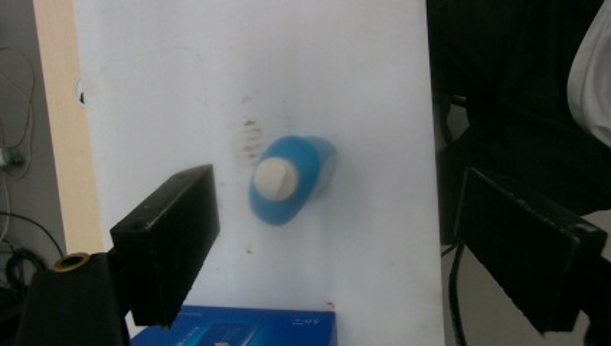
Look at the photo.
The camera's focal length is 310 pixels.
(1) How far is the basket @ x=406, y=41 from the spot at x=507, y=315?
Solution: not visible
(2) What's the depth to the bottle?
Solution: roughly 23.3 centimeters
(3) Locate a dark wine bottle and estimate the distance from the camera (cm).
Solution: not in this picture
